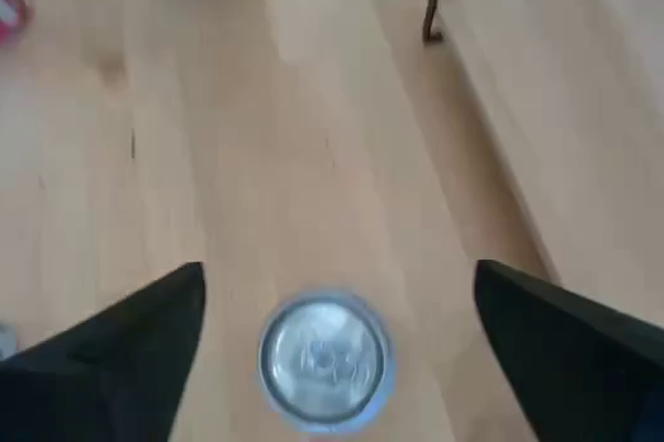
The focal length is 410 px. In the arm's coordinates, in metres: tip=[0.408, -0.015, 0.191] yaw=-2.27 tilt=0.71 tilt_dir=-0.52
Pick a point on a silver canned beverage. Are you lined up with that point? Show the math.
Silver canned beverage: pixel (326, 359)
Where the gripper would land if it went straight down: (349, 314)
Gap right in the image ≈ -0.010 m
Gap up in the image ≈ -0.018 m
Image right, in the arm's axes = (cos(yaw), sin(yaw)) = (cos(-2.27), sin(-2.27)) = (-0.644, -0.765)
Image up, in the arm's axes = (-sin(yaw), cos(yaw)) = (0.765, -0.644)
Move = gap right × image right + gap up × image up = -0.010 × (-0.644, -0.765) + (-0.018) × (0.765, -0.644) = (-0.007, 0.019) m
New position = tip + move = (0.408, -0.015) + (-0.007, 0.019) = (0.401, 0.004) m
Length of the move = √((-0.007)² + 0.019²) = 0.02025 m
Lined up (within 0.02 m)? 0.02025 ≥ 0.02, so no
